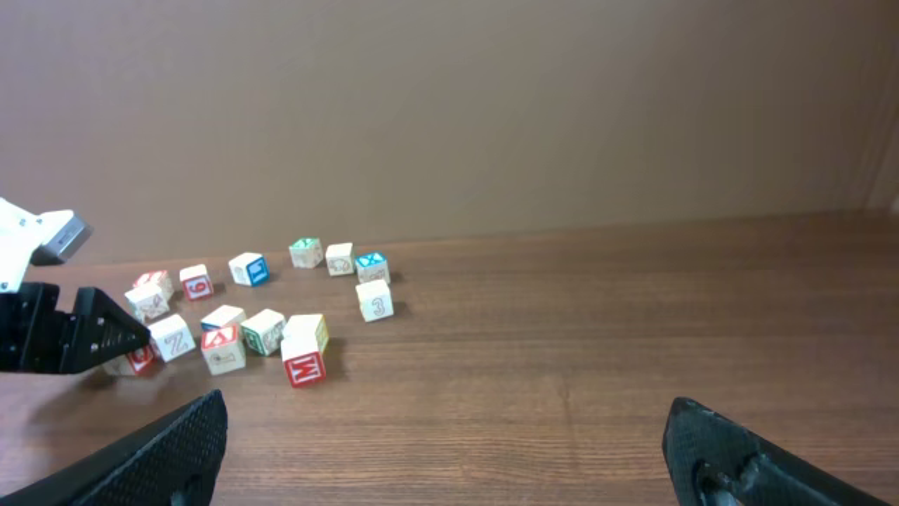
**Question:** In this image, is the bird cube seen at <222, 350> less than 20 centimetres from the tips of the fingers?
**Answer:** No.

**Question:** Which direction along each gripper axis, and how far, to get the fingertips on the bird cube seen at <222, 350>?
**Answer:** 19.9 centimetres left, then 17.6 centimetres down, then 25.7 centimetres forward.

